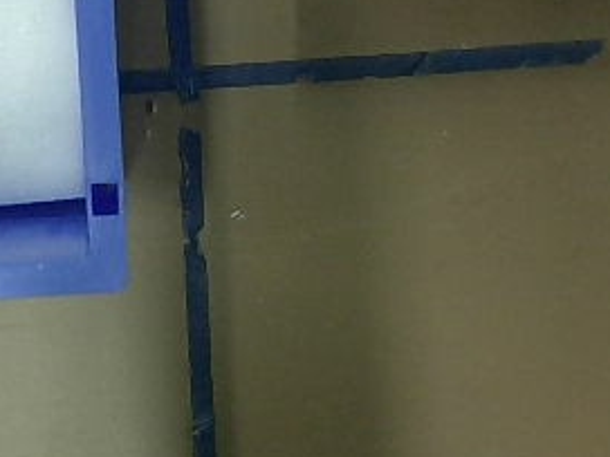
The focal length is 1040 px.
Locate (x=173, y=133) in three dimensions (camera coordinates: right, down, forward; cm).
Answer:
(-5.7, -4.2, 45.1)

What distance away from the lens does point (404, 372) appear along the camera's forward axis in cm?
48.3

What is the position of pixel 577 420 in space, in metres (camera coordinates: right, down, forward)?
(0.124, 0.089, 0.500)

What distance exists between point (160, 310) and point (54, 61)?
0.397 ft

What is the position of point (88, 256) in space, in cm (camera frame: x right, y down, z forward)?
(-6.7, 0.9, 31.9)

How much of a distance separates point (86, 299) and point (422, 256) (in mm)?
152

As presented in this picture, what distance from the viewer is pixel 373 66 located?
0.462 m

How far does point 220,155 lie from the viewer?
45.6cm

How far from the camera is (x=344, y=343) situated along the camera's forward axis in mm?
477

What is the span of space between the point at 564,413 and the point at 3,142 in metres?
0.282

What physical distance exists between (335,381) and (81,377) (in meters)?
0.115

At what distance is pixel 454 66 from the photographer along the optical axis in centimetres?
46.8

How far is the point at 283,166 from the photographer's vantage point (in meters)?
0.461

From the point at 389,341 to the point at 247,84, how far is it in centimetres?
13.3

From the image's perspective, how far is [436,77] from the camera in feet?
1.534

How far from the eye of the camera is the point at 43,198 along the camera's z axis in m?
0.414

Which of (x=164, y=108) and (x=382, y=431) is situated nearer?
(x=164, y=108)

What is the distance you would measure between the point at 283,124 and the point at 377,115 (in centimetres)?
4.1

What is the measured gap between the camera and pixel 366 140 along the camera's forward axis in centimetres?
46.6
